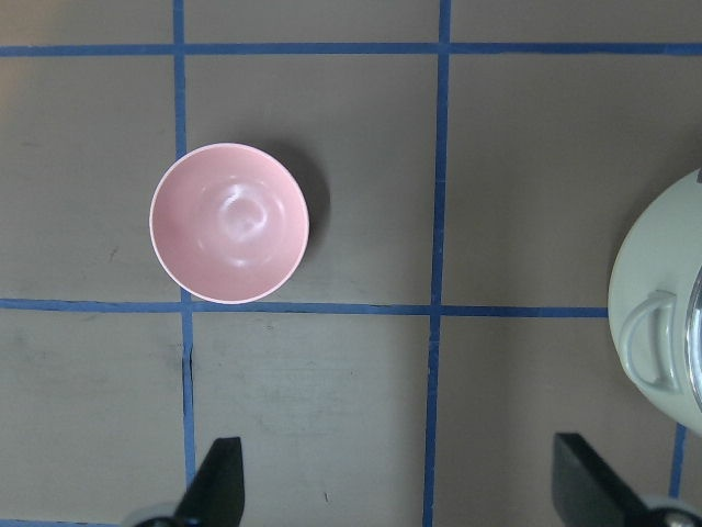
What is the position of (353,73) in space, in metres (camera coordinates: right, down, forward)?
(0.000, -0.174, 0.460)

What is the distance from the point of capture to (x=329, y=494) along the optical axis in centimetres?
51.2

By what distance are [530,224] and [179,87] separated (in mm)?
347

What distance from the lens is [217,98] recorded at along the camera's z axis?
18.43 inches

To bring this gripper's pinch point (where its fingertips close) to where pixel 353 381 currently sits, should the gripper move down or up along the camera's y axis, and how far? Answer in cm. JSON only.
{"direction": "down", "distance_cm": 5.6}

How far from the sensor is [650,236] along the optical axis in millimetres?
407

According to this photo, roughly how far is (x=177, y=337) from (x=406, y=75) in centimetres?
33.0

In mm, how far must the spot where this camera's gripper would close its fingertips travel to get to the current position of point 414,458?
371

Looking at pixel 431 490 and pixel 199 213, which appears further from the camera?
pixel 431 490

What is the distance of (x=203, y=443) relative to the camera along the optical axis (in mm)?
512

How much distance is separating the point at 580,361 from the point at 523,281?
9.5 cm

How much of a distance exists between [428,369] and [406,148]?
0.210 m

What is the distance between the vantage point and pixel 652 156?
1.500ft

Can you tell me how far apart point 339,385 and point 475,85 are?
1.012ft

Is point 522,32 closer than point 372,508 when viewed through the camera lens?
Yes

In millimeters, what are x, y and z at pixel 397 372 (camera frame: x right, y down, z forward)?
(42, 104, 493)

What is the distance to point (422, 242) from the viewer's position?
47.6cm

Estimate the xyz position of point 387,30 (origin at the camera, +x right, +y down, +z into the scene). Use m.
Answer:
(0.030, -0.210, 0.454)

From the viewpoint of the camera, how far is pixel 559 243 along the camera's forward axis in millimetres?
471

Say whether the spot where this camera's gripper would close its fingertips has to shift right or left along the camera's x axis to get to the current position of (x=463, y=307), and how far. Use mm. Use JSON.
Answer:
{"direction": "right", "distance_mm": 91}

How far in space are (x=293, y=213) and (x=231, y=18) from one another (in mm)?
186

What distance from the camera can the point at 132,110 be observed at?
0.473 m

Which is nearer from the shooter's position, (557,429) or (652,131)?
(652,131)

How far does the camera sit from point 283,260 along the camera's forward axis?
453mm

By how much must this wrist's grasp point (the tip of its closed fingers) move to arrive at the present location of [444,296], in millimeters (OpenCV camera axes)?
(74, -28, 322)
